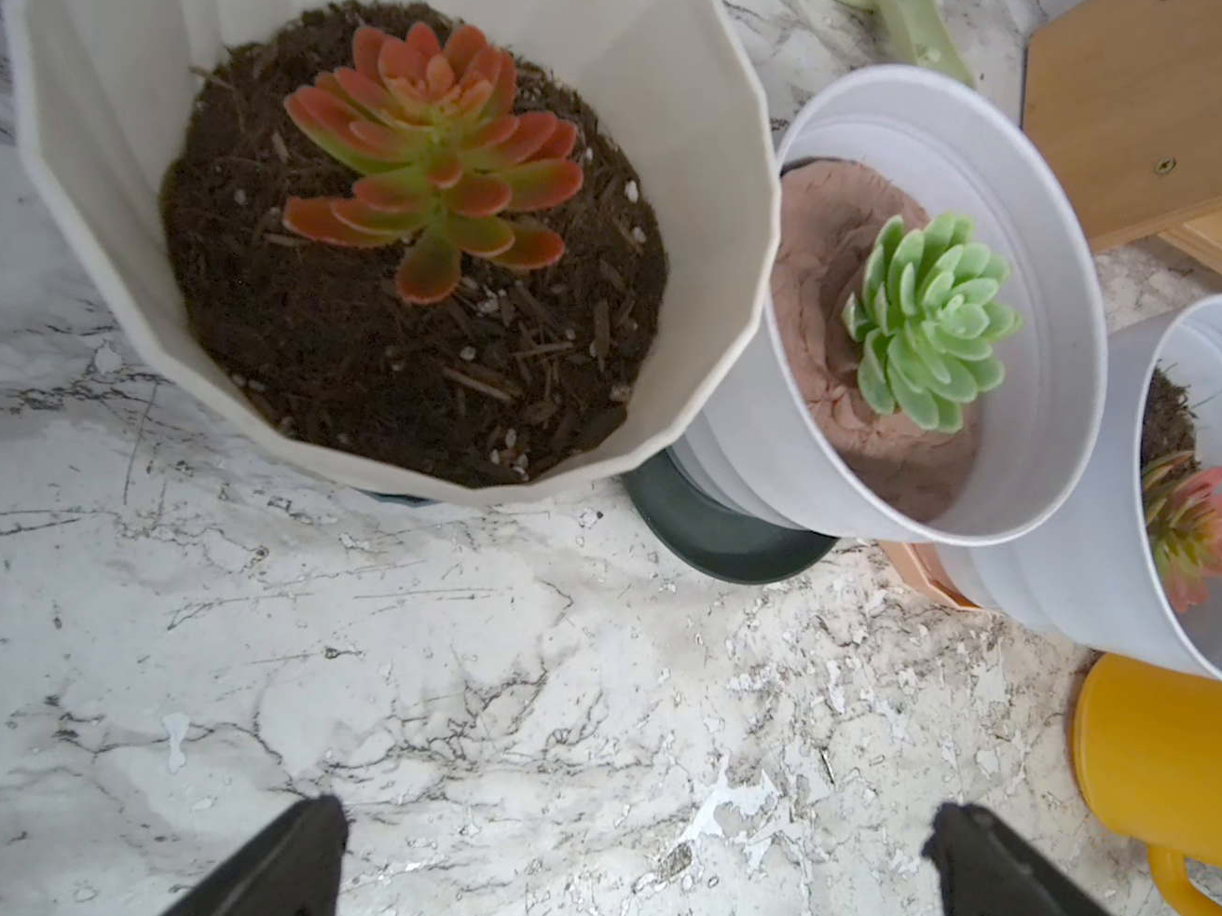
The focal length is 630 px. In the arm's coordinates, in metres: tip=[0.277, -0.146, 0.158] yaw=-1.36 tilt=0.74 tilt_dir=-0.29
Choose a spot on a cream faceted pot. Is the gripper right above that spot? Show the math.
Cream faceted pot: at (701, 102)
Going straight down, the gripper lands at: (474, 692)
Offset right in the image ≈ 0.032 m
Offset up in the image ≈ 0.149 m
Image right, in the arm's axes = (cos(yaw), sin(yaw)) = (cos(-1.36), sin(-1.36)) = (0.209, -0.978)
Image up, in the arm's axes = (-sin(yaw), cos(yaw)) = (0.978, 0.209)
Move = offset right × image right + offset up × image up = 0.032 × (0.209, -0.978) + 0.149 × (0.978, 0.209) = (0.152, 0.000) m
New position = tip + move = (0.277, -0.146) + (0.152, 0.000) = (0.429, -0.146) m
Distance to move = √(0.152² + 0.000²) = 0.152 m
Lined up (within 0.02 m)? 0.152 ≥ 0.02, so no
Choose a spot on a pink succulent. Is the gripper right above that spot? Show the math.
Pink succulent: at (1190, 529)
Going straight down, the gripper lands at: (474, 692)
Offset right in the image ≈ 0.240 m
Offset up in the image ≈ 0.055 m
Image right, in the arm's axes = (cos(yaw), sin(yaw)) = (cos(-1.36), sin(-1.36)) = (0.209, -0.978)
Image up, in the arm's axes = (-sin(yaw), cos(yaw)) = (0.978, 0.209)
Move = offset right × image right + offset up × image up = 0.240 × (0.209, -0.978) + 0.055 × (0.978, 0.209) = (0.104, -0.223) m
New position = tip + move = (0.277, -0.146) + (0.104, -0.223) = (0.381, -0.369) m
Distance to move = √(0.104² + (-0.223)²) = 0.246 m
Lined up (within 0.02 m)? 0.246 ≥ 0.02, so no
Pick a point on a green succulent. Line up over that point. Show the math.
Green succulent: at (929, 320)
Going straight down, the gripper lands at: (474, 692)
Offset right in the image ≈ 0.106 m
Offset up in the image ≈ 0.106 m
Image right, in the arm's axes = (cos(yaw), sin(yaw)) = (cos(-1.36), sin(-1.36)) = (0.209, -0.978)
Image up, in the arm's axes = (-sin(yaw), cos(yaw)) = (0.978, 0.209)
Move = offset right × image right + offset up × image up = 0.106 × (0.209, -0.978) + 0.106 × (0.978, 0.209) = (0.126, -0.082) m
New position = tip + move = (0.277, -0.146) + (0.126, -0.082) = (0.403, -0.228) m
Distance to move = √(0.126² + (-0.082)²) = 0.150 m
Lined up already (within 0.02 m)? 0.150 ≥ 0.02, so no
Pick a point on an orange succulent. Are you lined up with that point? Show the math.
Orange succulent: at (431, 157)
Going straight down, the gripper lands at: (474, 692)
Offset right in the image ≈ -0.032 m
Offset up in the image ≈ 0.121 m
Image right, in the arm's axes = (cos(yaw), sin(yaw)) = (cos(-1.36), sin(-1.36)) = (0.209, -0.978)
Image up, in the arm's axes = (-sin(yaw), cos(yaw)) = (0.978, 0.209)
Move = offset right × image right + offset up × image up = -0.032 × (0.209, -0.978) + 0.121 × (0.978, 0.209) = (0.112, 0.057) m
New position = tip + move = (0.277, -0.146) + (0.112, 0.057) = (0.389, -0.089) m
Distance to move = √(0.112² + 0.057²) = 0.126 m
Lined up (within 0.02 m)? 0.126 ≥ 0.02, so no
